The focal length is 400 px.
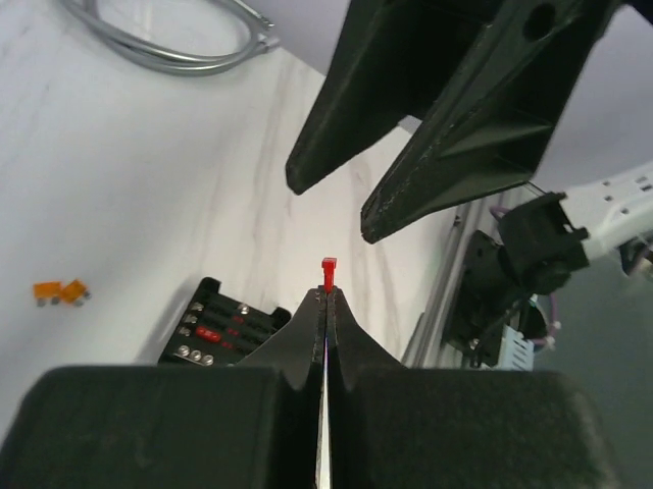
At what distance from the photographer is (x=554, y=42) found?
12.7cm

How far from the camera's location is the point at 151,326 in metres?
0.34

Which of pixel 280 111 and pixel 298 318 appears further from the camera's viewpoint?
pixel 280 111

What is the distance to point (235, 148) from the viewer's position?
0.49m

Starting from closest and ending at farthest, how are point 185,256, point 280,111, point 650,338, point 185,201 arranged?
point 185,256 < point 185,201 < point 280,111 < point 650,338

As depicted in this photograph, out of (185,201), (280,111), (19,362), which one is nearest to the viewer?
(19,362)

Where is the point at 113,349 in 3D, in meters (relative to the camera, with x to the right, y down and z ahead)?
(-0.169, 0.082, 0.314)

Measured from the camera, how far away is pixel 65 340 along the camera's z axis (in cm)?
30.5

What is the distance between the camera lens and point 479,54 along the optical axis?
0.393ft

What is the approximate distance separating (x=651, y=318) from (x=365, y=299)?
520 mm

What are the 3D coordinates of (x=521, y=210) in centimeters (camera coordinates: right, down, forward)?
(20.5, -3.8, 41.6)

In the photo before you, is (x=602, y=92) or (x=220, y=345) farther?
(x=602, y=92)

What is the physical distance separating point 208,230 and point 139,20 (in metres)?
0.37

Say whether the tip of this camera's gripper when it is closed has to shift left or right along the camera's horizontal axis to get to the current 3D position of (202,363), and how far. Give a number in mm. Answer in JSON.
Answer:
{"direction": "left", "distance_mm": 90}

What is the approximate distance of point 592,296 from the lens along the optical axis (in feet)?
1.98

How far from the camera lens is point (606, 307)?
0.60 metres

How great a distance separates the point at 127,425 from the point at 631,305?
78.7cm

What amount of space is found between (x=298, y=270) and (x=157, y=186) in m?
0.17

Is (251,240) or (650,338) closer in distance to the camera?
(251,240)

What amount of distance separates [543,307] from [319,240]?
1.063 feet

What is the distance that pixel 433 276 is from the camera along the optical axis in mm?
495

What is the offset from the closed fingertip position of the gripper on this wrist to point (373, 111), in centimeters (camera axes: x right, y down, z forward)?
(2.7, -7.6, 2.2)

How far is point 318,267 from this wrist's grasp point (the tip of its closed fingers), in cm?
28.7

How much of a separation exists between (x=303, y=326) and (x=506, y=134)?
101mm

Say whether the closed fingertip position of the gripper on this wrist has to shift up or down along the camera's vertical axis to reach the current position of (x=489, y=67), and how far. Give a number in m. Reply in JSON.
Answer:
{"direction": "up", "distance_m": 0.071}

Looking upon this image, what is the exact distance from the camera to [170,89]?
50.7 cm

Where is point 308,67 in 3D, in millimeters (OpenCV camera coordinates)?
(-30, -295, 657)
